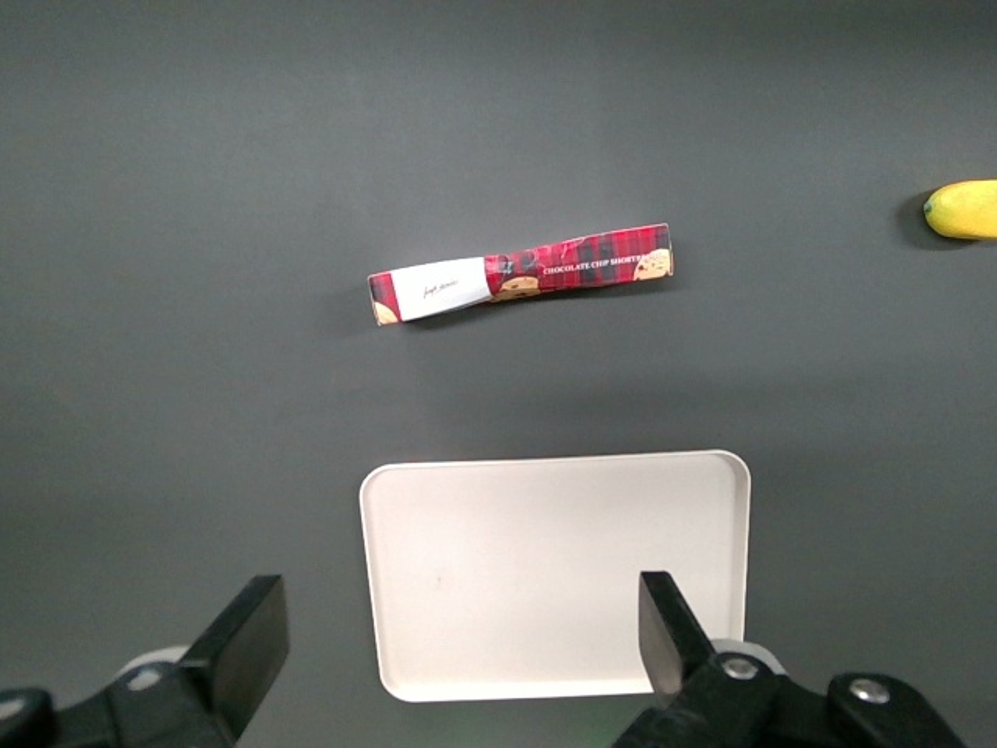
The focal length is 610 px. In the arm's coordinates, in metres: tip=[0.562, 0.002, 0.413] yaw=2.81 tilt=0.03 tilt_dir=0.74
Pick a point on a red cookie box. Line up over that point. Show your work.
Red cookie box: pixel (528, 276)
Where the gripper would land: (493, 354)
Error right in the image ≈ 0.032 m
Error up in the image ≈ 0.071 m
Image right, in the arm's axes = (cos(yaw), sin(yaw)) = (cos(2.81), sin(2.81)) = (-0.946, 0.326)
Image up, in the arm's axes = (-sin(yaw), cos(yaw)) = (-0.326, -0.946)
Move = error right * image right + error up * image up = 0.032 * (-0.946, 0.326) + 0.071 * (-0.326, -0.946) = (-0.053, -0.057) m
Target = tip + move = (0.562, 0.002) + (-0.053, -0.057) = (0.509, -0.055) m
Distance to move = sqrt((-0.053)^2 + (-0.057)^2) = 0.078 m
Lined up already (within 0.02 m)? 0.078 >= 0.02, so no
